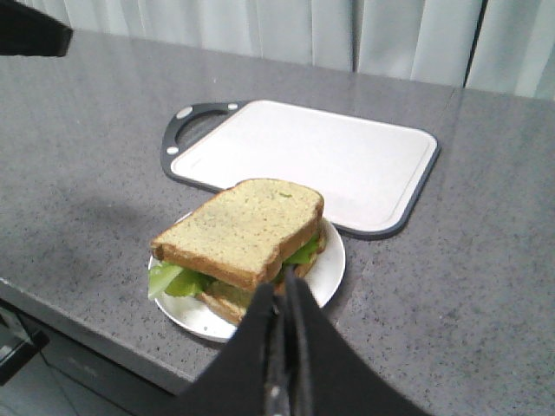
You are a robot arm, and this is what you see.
Question: From this vantage point, how far off is pixel [232, 113] in cm? Leave out the unit.
Answer: 67.6

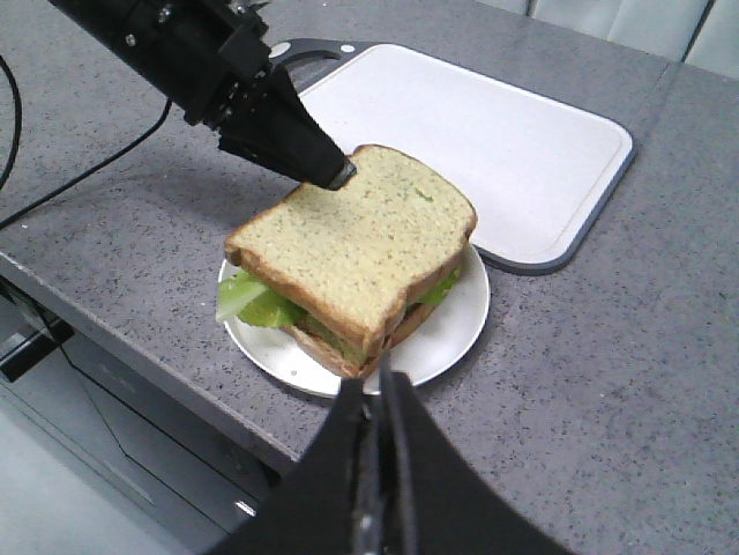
Question: From this vantage point, how far off is pixel [607, 415] in cm? Leave out the unit.
Answer: 34.7

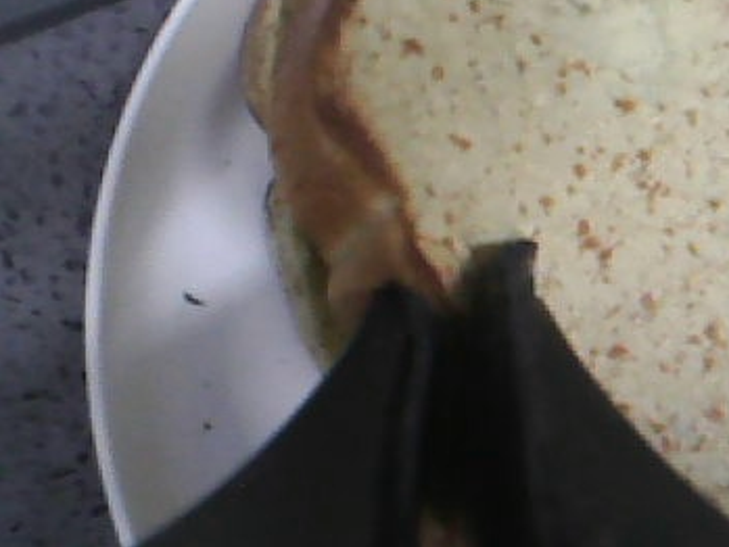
Question: From this vantage point, how far off is pixel [702, 399] in cm? Leave out the unit.
Answer: 13.5

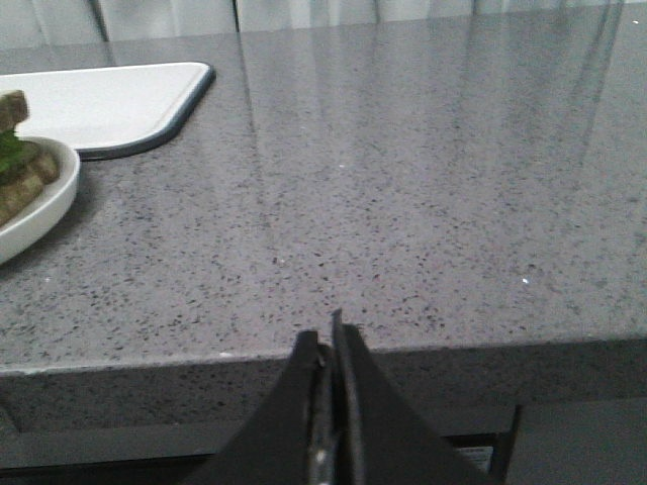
Question: From this vantage point, how far off is pixel [242, 237] in cm? Leave out the unit.
Answer: 26.4

